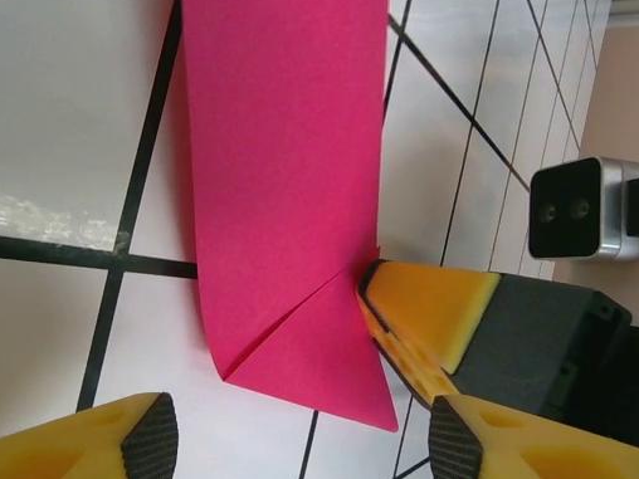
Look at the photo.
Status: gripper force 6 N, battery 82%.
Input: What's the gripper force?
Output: The gripper force is 6 N.
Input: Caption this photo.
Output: A robot gripper holds a folded strip of bright pink paper above a white tiled surface.
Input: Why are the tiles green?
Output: They aren't green; they're white.
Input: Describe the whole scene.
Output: A long strip of bright pink paper with a diagonal fold at one end lies over white tiles with dark grout lines. A yellow-and-black gripper pinches the paper on the right, near a small silver and black camera-like device. Two more yellow and black fingertips show along the bottom edge.
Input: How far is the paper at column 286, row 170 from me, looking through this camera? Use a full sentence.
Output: The camera depth at the paper at column 286, row 170 is 14.0 centimetres.
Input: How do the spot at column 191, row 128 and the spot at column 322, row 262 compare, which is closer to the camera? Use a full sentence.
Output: Between the spot at column 191, row 128 and the spot at column 322, row 262, the one that comes first in depth is the spot at column 191, row 128.
